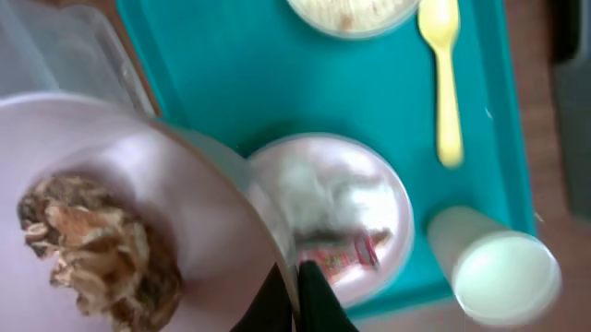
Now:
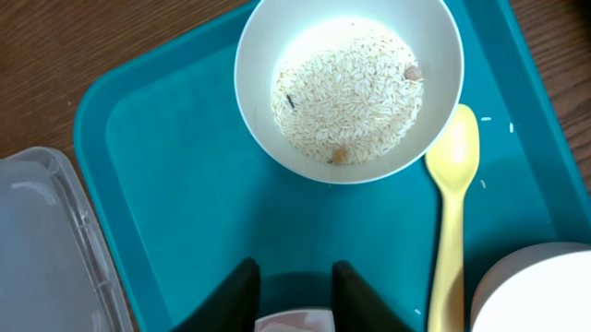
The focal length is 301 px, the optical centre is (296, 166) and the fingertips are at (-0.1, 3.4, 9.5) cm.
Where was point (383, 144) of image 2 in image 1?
[380, 15]
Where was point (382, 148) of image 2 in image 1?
[379, 18]
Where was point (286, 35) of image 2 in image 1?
out of view
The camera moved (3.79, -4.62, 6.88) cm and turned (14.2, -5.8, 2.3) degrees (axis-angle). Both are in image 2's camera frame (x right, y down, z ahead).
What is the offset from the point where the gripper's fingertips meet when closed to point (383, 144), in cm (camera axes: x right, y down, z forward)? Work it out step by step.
Match in image 1: (380, 15)
Lens distortion: small
Corrected for the turn = (380, 15) rotated by (-14.2, 5.8, -2.3) degrees = (401, 93)
Disparity in y = 93 - 144 = -51 px
Pixels from centre = 93 - 166 = -73 px
Depth = (focal length * move down - pixels from centre * move ahead) / disparity = (301 * (-4.62) - (-73) * 6.88) / (-51) = (-1390.62 - (-502.24)) / (-51) = -888.38 / (-51) = 17.4 cm
Right of the camera = (x - centre x) * depth / focal length = (383 - 296) * 17.4 / 301 = 5.0 cm
Down from the camera = (y - centre y) * depth / focal length = (144 - 166) * 17.4 / 301 = -1.3 cm
Offset = (right, down, depth) - fingertips = (5.0, -1.3, 17.4) - (-0.1, 3.4, 9.5) = (5.1, -4.7, 7.9) cm
Is that point where the fingertips would close? no
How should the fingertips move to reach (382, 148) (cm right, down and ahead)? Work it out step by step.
Match in image 1: (379, 18)
Lens distortion: small
Corrected for the turn = (379, 18) rotated by (-14.2, 5.8, -2.3) degrees = (400, 96)
Disparity in y = 96 - 148 = -52 px
Pixels from centre = 96 - 166 = -70 px
Depth = (focal length * move down - pixels from centre * move ahead) / disparity = (301 * (-4.62) - (-70) * 6.88) / (-52) = (-1390.62 - (-481.6)) / (-52) = -909.02 / (-52) = 17.5 cm
Right of the camera = (x - centre x) * depth / focal length = (382 - 296) * 17.5 / 301 = 5.0 cm
Down from the camera = (y - centre y) * depth / focal length = (148 - 166) * 17.5 / 301 = -1.0 cm
Offset = (right, down, depth) - fingertips = (5.0, -1.0, 17.5) - (-0.1, 3.4, 9.5) = (5.1, -4.4, 8.0) cm
Is that point where the fingertips would close? no
